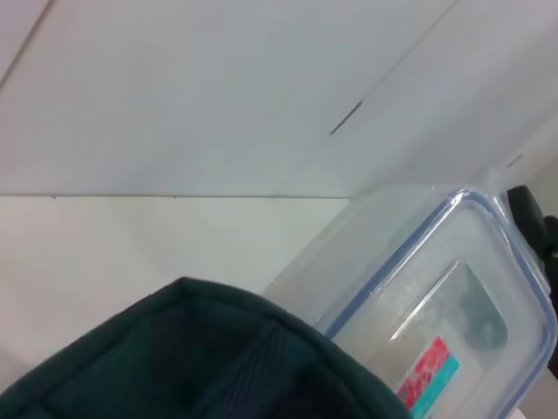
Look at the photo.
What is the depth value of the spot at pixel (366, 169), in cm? 84.5 centimeters
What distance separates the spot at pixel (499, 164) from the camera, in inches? 50.3 inches
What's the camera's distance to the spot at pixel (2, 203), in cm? 44.9 centimeters
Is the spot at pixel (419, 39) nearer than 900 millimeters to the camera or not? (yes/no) yes
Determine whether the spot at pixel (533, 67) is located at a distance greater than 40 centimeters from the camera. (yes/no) yes
